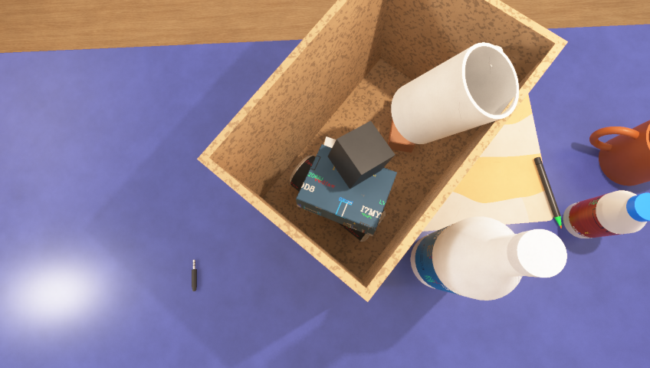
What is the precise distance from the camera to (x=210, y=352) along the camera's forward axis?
1.744 feet

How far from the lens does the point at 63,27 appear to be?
161.0 cm

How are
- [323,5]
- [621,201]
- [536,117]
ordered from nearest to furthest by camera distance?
1. [621,201]
2. [536,117]
3. [323,5]

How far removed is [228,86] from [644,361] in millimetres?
691

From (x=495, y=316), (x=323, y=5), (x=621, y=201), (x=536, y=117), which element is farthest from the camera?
(x=323, y=5)

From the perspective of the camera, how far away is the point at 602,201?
0.456 metres

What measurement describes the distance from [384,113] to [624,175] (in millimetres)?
332

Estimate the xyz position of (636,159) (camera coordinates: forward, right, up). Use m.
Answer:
(0.481, 0.389, 0.031)

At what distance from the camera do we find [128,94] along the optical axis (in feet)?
2.049

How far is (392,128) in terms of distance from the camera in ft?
1.779

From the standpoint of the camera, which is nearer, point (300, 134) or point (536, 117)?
point (300, 134)

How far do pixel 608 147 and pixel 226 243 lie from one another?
0.549 m

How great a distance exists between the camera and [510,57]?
41.0cm

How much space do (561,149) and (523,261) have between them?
0.394 m

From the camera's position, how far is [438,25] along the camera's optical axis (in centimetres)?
44.8

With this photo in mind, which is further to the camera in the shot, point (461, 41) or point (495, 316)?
point (495, 316)

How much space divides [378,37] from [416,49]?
0.056 m

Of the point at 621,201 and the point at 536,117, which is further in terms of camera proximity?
the point at 536,117

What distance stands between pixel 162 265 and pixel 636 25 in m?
0.799

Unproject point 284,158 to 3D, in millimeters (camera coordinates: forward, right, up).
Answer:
(535, -56, 36)

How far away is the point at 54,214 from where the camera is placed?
59.0 cm

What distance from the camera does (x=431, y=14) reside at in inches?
17.31

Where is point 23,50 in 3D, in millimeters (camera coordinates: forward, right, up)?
(1601, -1253, 556)
